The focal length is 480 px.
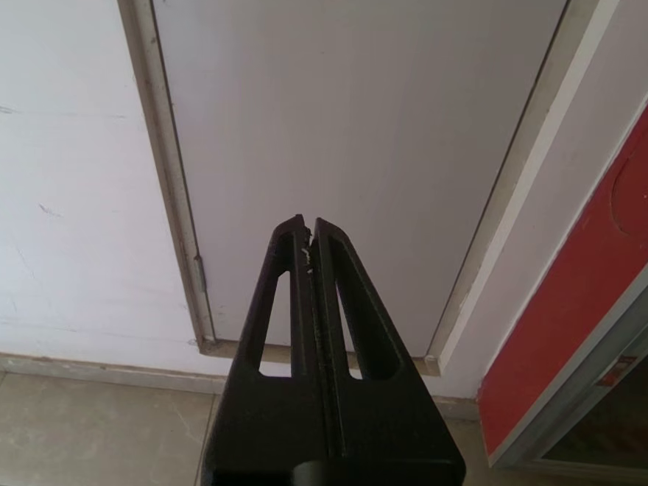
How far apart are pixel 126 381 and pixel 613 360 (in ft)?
3.54

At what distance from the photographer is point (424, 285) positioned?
3.174 ft

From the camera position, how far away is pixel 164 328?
1062 mm

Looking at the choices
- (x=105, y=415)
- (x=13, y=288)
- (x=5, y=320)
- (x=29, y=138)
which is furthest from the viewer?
(x=105, y=415)

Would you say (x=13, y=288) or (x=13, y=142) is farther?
(x=13, y=288)

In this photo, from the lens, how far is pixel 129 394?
1.22 metres

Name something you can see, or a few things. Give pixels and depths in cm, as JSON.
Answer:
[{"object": "white panel door", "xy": [353, 131], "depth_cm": 72.4}]

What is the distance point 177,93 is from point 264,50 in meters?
0.15

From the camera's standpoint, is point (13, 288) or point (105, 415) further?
point (105, 415)

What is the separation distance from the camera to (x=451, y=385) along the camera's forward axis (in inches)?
45.82

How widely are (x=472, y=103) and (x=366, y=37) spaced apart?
17.7 centimetres

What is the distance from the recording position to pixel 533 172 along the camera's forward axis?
2.419 feet

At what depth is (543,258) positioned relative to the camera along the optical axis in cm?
84.5

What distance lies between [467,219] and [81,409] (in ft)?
3.45

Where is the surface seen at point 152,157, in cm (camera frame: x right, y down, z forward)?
(-26.9, -13.4, 72.5)

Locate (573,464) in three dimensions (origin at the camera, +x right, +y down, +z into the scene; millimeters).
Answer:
(487, 438, 998)

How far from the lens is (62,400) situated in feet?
3.91

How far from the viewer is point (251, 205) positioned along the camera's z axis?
2.730ft
